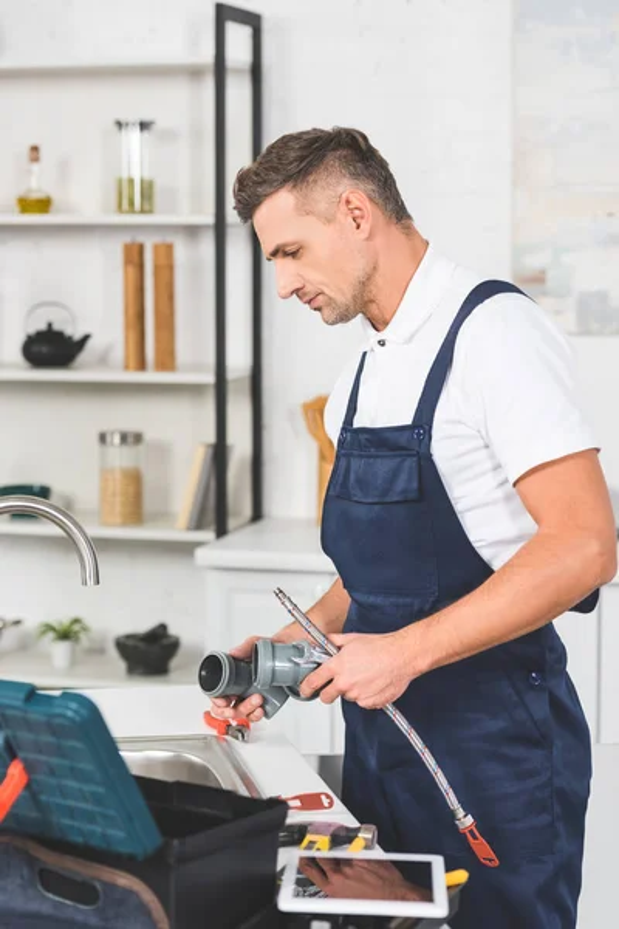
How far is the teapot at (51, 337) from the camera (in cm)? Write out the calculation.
Edge pixels: (24, 335), (91, 335)
Physical size parallel to the image plane ≈ 19.9 cm
Size in the image = 91 − 24 = 67 px
Focal length ≈ 1340 px
Depth = focal length × physical size ÷ size in the image = 1340 × 19.9 ÷ 67 = 398.0 cm
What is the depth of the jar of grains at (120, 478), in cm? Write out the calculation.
Edge pixels: (120, 429), (120, 526)
Physical size parallel to the image plane ≈ 28.5 cm
Size in the image = 526 − 429 = 97 px
Depth = focal length × physical size ÷ size in the image = 1340 × 28.5 ÷ 97 = 393.7 cm
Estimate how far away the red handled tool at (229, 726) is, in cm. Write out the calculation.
Edge pixels: (203, 719), (250, 731)
Physical size parallel to the image plane ≈ 7.4 cm
Size in the image = √((250 − 203)² + (731 − 719)²) = 49 px
Depth = focal length × physical size ÷ size in the image = 1340 × 7.4 ÷ 49 = 202.4 cm
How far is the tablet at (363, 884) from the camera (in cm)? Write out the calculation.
Edge pixels: (279, 881), (446, 886)
Physical size parallel to the image plane ≈ 16.9 cm
Size in the image = √((446 − 279)² + (886 − 881)²) = 167 px
Depth = focal length × physical size ÷ size in the image = 1340 × 16.9 ÷ 167 = 135.6 cm
